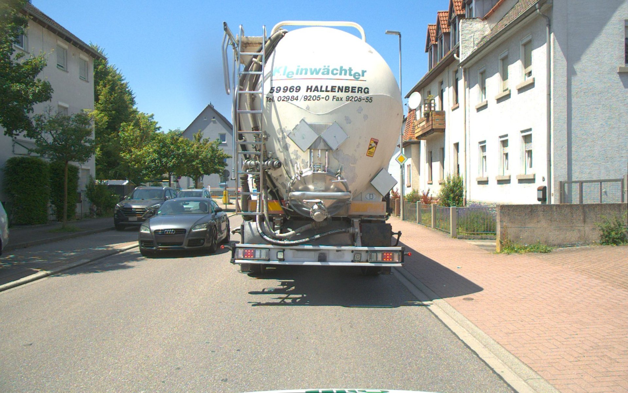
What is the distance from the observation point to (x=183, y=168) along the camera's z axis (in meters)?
32.3

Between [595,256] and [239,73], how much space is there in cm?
760

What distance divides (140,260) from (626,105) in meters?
14.2

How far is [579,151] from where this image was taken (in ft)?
51.5

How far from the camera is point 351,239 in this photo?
7.56 meters

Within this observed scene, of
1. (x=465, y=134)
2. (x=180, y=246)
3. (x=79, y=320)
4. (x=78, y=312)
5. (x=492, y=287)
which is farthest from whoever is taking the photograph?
(x=465, y=134)

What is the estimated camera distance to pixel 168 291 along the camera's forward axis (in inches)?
319

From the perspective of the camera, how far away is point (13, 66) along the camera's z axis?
40.2 feet

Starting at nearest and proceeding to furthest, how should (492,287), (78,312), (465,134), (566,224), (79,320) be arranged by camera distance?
(79,320) < (78,312) < (492,287) < (566,224) < (465,134)

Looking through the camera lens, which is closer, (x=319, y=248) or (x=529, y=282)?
(x=319, y=248)

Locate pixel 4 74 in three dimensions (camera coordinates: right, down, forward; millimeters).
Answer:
(-7394, -2654, 12418)

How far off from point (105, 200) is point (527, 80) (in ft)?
68.7

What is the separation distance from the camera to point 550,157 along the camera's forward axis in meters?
15.8

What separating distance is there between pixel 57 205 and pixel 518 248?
61.7 ft

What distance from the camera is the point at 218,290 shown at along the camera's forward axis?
798 cm

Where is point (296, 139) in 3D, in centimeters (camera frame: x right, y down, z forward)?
(-30, -68, 696)

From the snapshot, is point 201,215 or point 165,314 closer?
point 165,314

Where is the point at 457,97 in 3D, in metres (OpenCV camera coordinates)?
(6.91, -4.58, 26.36)

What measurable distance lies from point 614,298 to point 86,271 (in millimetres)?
9386

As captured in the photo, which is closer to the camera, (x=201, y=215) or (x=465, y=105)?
(x=201, y=215)

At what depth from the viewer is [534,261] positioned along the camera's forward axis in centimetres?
1021

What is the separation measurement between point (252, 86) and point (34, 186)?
1618 cm

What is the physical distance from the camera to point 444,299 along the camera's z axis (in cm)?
752
